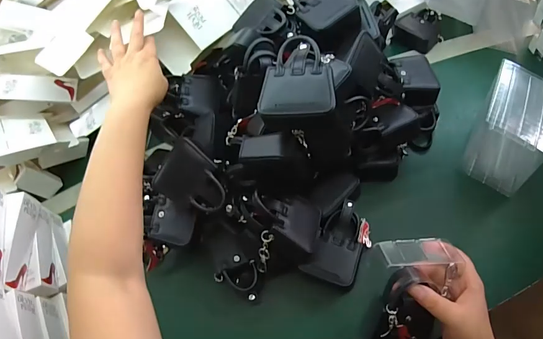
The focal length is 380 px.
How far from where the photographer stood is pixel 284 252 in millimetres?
502

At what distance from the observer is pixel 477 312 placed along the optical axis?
0.33 metres

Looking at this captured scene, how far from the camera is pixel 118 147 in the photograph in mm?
368

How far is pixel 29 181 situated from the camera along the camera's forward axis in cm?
56.6

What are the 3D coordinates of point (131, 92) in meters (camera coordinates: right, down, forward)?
(-0.156, -0.090, 0.405)

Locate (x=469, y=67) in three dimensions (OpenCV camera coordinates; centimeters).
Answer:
(36.3, -19.6, 61.7)

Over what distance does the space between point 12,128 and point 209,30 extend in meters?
0.36

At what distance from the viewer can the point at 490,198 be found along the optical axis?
0.53 metres

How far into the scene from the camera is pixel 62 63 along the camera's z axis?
1.571 ft

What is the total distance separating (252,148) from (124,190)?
0.496ft

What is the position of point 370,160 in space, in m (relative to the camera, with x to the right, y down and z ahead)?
(0.138, -0.014, 0.524)

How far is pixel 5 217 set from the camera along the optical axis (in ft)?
1.39

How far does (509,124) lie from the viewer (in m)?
0.40

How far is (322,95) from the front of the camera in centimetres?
36.9
